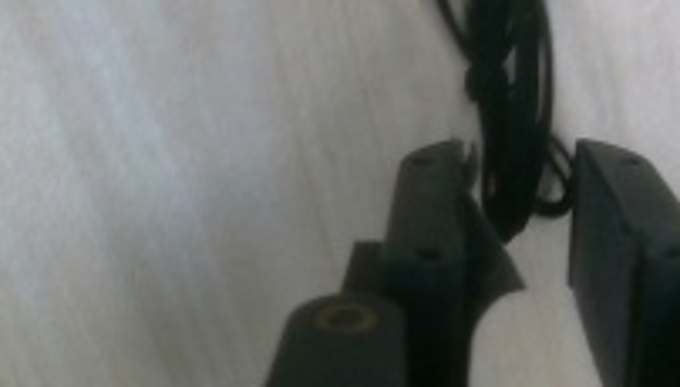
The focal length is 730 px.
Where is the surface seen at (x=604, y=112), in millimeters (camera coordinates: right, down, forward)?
(42, -13, 112)

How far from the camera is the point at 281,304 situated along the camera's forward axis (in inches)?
5.25

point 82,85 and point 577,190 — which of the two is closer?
point 577,190

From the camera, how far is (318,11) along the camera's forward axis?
0.11 m

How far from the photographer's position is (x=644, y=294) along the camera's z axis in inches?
2.77

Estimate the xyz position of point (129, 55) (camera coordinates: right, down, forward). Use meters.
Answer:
(-0.033, -0.022, 0.121)

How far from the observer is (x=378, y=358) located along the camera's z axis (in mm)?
66

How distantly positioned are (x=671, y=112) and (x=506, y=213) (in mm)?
37

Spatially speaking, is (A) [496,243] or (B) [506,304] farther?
(B) [506,304]

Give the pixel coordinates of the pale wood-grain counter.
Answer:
(163,1)

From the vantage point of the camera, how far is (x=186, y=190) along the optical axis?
128mm

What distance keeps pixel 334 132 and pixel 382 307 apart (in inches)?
2.06

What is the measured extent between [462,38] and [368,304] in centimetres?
5.4

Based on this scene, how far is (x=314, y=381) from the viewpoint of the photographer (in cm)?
6.4

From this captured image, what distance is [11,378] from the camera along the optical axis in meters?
0.15

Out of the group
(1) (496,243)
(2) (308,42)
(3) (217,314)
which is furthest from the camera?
(3) (217,314)

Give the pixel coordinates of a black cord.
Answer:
[506,1]

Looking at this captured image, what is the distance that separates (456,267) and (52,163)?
0.08 meters

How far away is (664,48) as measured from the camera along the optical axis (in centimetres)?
10.7
